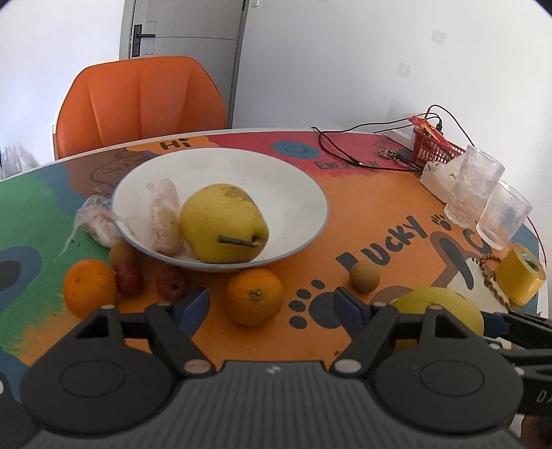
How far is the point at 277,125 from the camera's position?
144.1 centimetres

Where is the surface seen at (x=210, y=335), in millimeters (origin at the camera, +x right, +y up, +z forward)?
(-42, -71, 160)

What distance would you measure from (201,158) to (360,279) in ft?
0.747

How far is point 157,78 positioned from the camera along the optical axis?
57.9 centimetres

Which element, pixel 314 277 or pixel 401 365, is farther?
pixel 314 277

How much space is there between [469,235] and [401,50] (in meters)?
0.770

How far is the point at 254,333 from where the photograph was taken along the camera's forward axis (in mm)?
167

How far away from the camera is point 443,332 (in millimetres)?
76

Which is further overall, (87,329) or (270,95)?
(270,95)

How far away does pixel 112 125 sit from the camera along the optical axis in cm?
54.9

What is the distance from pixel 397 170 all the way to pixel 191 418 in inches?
21.55

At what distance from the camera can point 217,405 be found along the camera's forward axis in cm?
4.5

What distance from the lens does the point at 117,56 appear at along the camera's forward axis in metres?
1.142

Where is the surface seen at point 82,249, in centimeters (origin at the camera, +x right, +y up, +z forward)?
(-18.0, -1.8, 19.4)

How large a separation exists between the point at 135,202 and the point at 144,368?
7.67 inches

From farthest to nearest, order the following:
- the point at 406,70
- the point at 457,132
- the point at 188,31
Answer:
the point at 188,31
the point at 406,70
the point at 457,132

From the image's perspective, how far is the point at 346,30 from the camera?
2.752ft

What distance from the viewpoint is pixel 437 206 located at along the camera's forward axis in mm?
391

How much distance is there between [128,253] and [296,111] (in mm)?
1298

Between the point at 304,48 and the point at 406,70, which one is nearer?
the point at 406,70

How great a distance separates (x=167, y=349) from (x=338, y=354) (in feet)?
0.435

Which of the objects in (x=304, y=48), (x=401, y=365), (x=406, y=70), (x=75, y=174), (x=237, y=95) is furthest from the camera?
(x=237, y=95)

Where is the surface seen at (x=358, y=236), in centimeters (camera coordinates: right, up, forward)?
(9.6, -0.7, 27.7)
